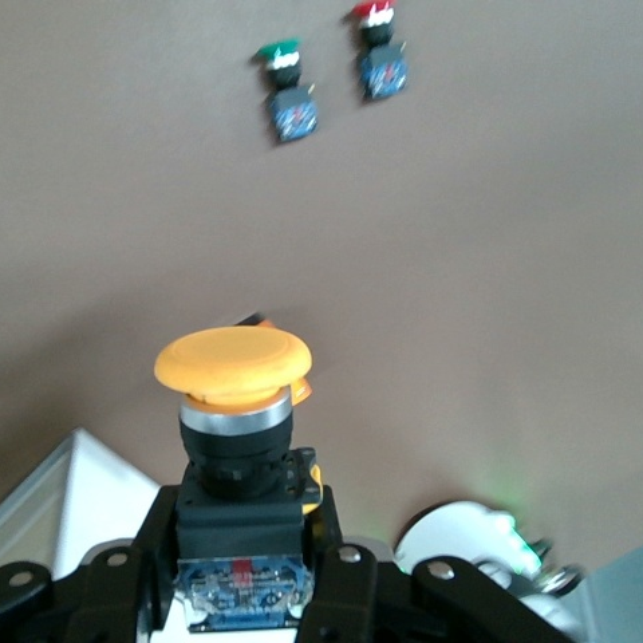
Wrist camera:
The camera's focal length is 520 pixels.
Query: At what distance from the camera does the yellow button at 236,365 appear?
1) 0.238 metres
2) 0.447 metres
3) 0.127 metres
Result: 3
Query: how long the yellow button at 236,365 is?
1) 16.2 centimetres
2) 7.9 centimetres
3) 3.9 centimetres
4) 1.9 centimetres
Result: 3
